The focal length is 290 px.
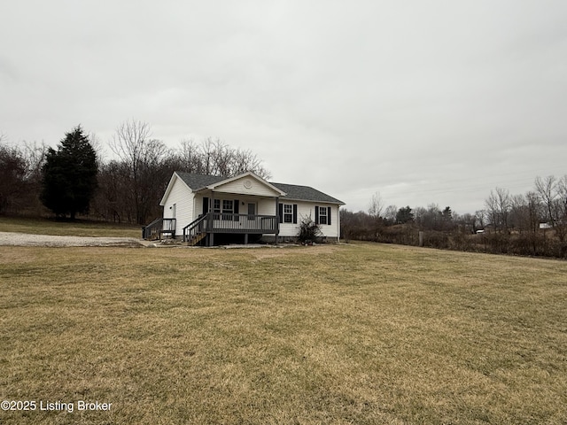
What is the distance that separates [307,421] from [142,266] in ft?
25.5

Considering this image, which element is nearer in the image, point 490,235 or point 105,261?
point 105,261

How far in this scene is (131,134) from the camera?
35562mm

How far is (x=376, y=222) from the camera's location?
31188 millimetres

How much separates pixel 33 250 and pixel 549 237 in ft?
89.0

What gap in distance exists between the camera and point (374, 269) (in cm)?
1037

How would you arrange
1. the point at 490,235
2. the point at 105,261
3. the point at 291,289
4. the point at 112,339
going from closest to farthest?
the point at 112,339 < the point at 291,289 < the point at 105,261 < the point at 490,235

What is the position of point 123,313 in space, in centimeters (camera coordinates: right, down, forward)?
(-271, 172, 489)

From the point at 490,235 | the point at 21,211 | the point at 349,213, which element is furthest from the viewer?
the point at 349,213

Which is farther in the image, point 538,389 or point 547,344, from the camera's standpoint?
point 547,344

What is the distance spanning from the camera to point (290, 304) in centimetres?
593

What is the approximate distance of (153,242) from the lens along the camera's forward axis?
17312 millimetres

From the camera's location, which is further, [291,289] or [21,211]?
[21,211]

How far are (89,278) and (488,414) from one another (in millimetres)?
8159

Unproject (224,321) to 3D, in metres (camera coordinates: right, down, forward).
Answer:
(-0.98, 1.81, 4.77)

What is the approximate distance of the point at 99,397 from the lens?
105 inches

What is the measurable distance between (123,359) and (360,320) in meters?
3.64

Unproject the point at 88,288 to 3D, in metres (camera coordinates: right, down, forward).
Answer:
(-4.32, 1.67, 6.37)

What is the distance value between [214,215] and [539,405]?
49.5 ft

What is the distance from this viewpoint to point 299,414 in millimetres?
2537

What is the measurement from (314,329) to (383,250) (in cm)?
1430

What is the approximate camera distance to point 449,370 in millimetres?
3445

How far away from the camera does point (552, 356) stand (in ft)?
13.0
